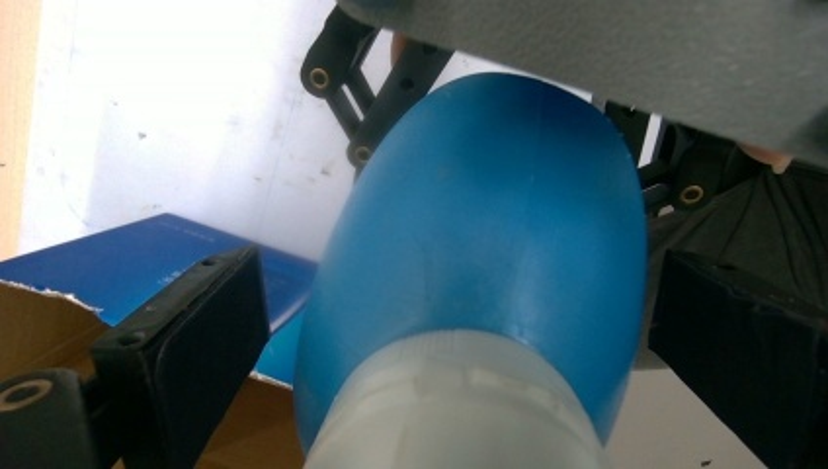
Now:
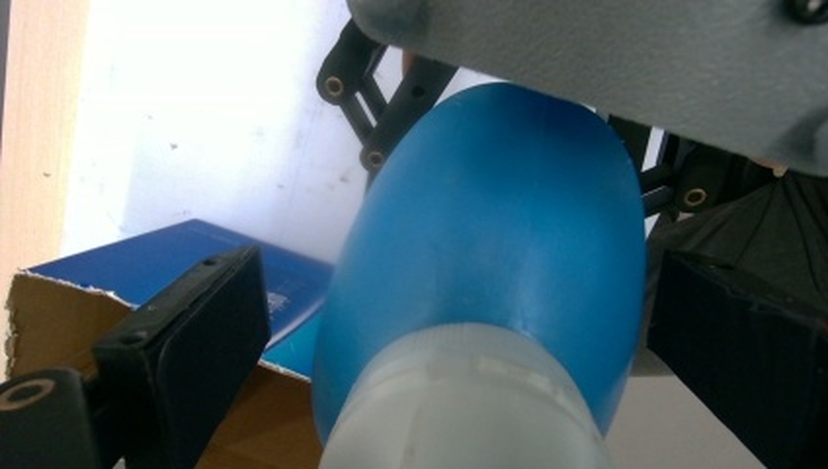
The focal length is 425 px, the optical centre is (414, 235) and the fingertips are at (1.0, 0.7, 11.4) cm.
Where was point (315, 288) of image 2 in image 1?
[297, 286]
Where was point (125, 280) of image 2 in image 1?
[88, 281]
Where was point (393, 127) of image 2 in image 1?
[381, 121]
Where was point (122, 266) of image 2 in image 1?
[84, 265]
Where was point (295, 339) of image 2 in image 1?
[275, 342]
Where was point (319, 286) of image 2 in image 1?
[301, 284]
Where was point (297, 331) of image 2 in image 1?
[277, 334]
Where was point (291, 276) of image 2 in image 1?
[271, 274]
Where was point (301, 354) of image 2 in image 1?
[282, 360]
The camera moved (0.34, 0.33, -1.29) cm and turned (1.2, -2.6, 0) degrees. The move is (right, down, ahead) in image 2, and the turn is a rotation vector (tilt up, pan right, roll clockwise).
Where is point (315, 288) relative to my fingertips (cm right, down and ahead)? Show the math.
Same point in image 1: (297, 286)
Lens distortion: small
Without the rotation = (297, 286) rotated by (-1.2, 2.6, 0) degrees = (317, 294)
Shift in y = 294 - 288 = 6 px, too small to triangulate
Depth by eye ≈ 33.2 cm
Right of the camera = (x - centre x) × depth / focal length = (315 - 414) × 33.2 / 425 = -7.7 cm
Down from the camera = (y - centre y) × depth / focal length = (288 - 235) × 33.2 / 425 = 4.1 cm
Offset = (right, down, depth) - fingertips = (-7.7, 4.1, 33.2) - (1.0, 0.7, 11.4) = (-8.7, 3.4, 21.8) cm
Would closing now pinch that exact spot? no
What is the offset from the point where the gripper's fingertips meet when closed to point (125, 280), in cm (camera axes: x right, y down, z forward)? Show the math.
Same point in image 1: (88, 281)
Lens distortion: small
Without the rotation = (88, 281) rotated by (-1.2, 2.6, 0) degrees = (117, 288)
Shift in x = 117 - 125 = -8 px, too small to triangulate
Depth by eye ≈ 25.5 cm
Right of the camera ≈ -17.5 cm
Down from the camera ≈ 2.7 cm
Offset = (right, down, depth) - fingertips = (-17.5, 2.7, 25.5) - (1.0, 0.7, 11.4) = (-18.5, 2.0, 14.1) cm
Would closing now pinch that exact spot? no
